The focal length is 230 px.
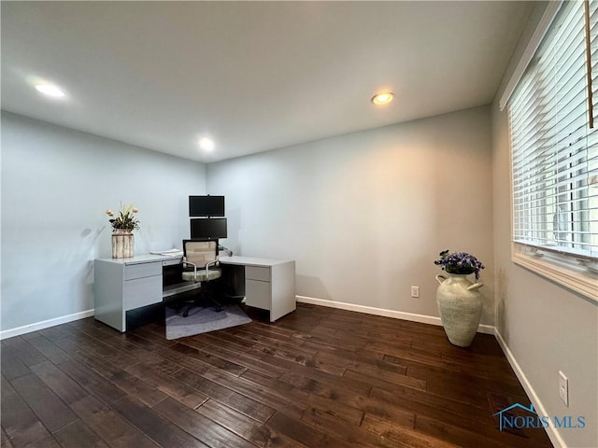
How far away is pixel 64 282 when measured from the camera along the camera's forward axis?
281cm

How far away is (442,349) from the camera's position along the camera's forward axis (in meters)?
2.10

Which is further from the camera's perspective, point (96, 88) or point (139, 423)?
point (96, 88)

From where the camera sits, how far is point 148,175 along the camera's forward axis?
366 centimetres

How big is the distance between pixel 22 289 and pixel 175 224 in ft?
6.12

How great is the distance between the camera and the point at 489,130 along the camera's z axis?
7.76 feet

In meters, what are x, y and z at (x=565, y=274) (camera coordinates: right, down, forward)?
(1.25, 0.24, 1.08)

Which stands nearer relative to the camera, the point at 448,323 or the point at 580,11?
the point at 580,11

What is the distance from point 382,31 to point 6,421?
3.31 meters

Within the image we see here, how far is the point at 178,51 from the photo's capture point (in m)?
1.65

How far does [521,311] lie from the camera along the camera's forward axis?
5.42ft

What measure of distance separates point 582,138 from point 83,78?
3.30 metres

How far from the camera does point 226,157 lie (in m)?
4.16

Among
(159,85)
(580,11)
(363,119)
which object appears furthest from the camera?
(363,119)

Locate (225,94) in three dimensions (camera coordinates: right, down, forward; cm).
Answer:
(-69, -123, 220)

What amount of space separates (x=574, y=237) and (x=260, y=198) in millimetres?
3408

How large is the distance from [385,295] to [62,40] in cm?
364

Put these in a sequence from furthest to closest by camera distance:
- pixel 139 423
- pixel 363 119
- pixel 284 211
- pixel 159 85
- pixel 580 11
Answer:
pixel 284 211 > pixel 363 119 > pixel 159 85 > pixel 139 423 > pixel 580 11

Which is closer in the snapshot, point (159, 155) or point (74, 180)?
point (74, 180)

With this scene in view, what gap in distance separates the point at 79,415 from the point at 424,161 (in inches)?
141

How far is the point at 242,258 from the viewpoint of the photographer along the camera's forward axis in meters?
3.56

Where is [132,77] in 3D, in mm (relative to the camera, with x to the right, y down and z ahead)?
(-1381, -1219, 1925)

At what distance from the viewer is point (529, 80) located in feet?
4.99
